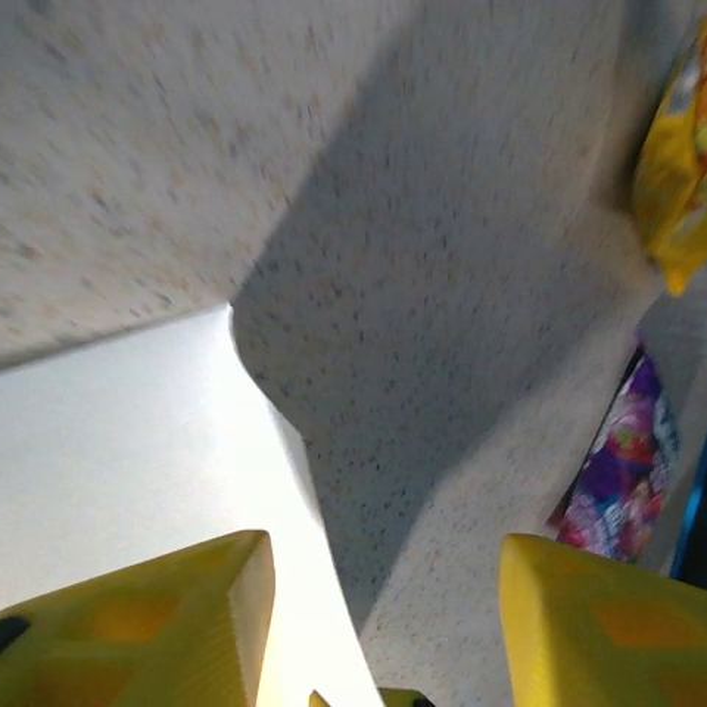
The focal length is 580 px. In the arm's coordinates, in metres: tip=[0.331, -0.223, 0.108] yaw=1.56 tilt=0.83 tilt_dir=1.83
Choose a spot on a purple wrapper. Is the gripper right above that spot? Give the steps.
Purple wrapper: pixel (620, 457)
Where the gripper would land: (132, 411)
Error right in the image ≈ 0.288 m
Error up in the image ≈ -0.104 m
Image right, in the arm's axes = (cos(yaw), sin(yaw)) = (cos(1.56), sin(1.56)) = (0.011, 1.000)
Image up, in the arm's axes = (-sin(yaw), cos(yaw)) = (-1.000, 0.011)
Move = error right * image right + error up * image up = 0.288 * (0.011, 1.000) + (-0.104) * (-1.000, 0.011) = (0.107, 0.287) m
Target = tip + move = (0.331, -0.223) + (0.107, 0.287) = (0.438, 0.064) m
Distance to move = sqrt(0.107^2 + 0.287^2) = 0.306 m
Lined up (within 0.02 m)? 0.306 >= 0.02, so no
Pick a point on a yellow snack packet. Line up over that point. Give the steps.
Yellow snack packet: pixel (695, 148)
Where the gripper would land: (132, 411)
Error right in the image ≈ 0.288 m
Error up in the image ≈ 0.082 m
Image right, in the arm's axes = (cos(yaw), sin(yaw)) = (cos(1.56), sin(1.56)) = (0.011, 1.000)
Image up, in the arm's axes = (-sin(yaw), cos(yaw)) = (-1.000, 0.011)
Move = error right * image right + error up * image up = 0.288 * (0.011, 1.000) + 0.082 * (-1.000, 0.011) = (-0.079, 0.289) m
Target = tip + move = (0.331, -0.223) + (-0.079, 0.289) = (0.252, 0.066) m
Distance to move = sqrt((-0.079)^2 + 0.289^2) = 0.300 m
Lined up before moving (within 0.02 m)? 0.300 >= 0.02, so no
